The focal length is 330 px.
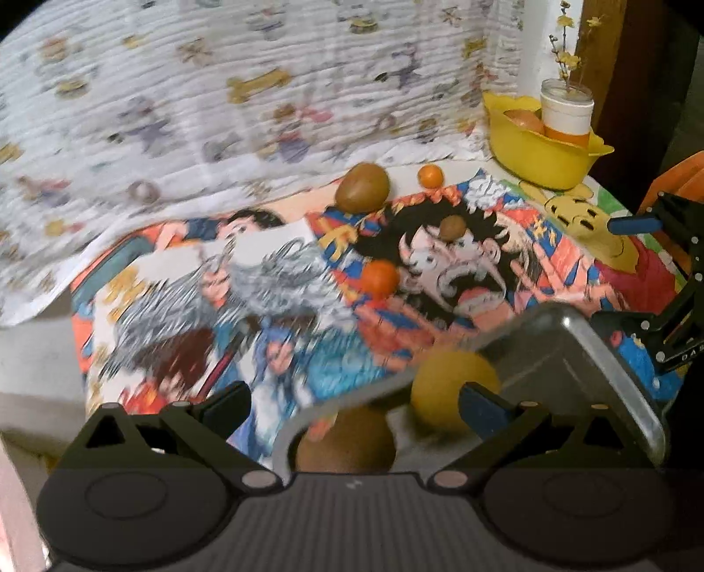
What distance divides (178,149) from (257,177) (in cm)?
10.1

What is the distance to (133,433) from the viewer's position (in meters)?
0.07

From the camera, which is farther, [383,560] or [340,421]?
[340,421]

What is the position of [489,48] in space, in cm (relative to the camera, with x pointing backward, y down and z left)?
(-35.1, -39.3, -20.5)

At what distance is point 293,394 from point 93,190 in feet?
1.02

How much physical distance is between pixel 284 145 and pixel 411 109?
182mm

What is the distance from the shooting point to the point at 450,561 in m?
0.04

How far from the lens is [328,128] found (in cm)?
35.4

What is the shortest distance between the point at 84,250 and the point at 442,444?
428mm

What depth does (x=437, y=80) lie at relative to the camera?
358mm

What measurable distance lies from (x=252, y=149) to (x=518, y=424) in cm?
36.1

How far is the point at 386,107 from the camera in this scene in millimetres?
363

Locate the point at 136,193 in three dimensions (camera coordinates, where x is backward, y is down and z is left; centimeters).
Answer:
(-28.8, -12.5, 24.4)

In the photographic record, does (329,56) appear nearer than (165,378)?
No

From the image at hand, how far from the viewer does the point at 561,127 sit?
33.9 cm

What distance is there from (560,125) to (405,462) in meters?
0.46

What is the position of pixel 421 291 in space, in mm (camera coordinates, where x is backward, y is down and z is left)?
(-299, -12, -62)

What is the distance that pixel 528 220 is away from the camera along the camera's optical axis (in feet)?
1.11

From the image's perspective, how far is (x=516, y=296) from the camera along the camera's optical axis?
298 millimetres

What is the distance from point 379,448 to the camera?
0.18 m

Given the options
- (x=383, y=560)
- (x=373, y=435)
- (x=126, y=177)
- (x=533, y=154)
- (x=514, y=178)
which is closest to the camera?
(x=383, y=560)

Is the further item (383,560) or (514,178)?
(514,178)

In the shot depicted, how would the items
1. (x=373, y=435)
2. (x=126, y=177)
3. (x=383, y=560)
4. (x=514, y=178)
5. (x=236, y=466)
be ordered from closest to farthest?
(x=383, y=560)
(x=236, y=466)
(x=373, y=435)
(x=126, y=177)
(x=514, y=178)
